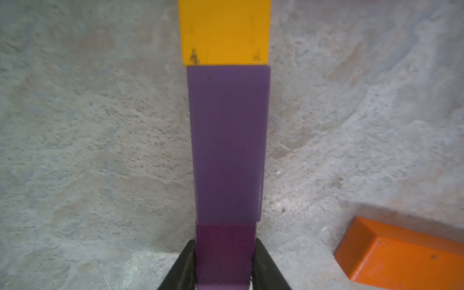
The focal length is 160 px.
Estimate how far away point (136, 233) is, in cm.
9.0
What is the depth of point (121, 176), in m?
0.081
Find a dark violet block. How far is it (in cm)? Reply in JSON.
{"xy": [224, 246], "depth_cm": 7.6}
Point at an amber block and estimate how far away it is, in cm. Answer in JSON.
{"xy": [385, 256], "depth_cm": 7.9}
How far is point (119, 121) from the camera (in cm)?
7.3
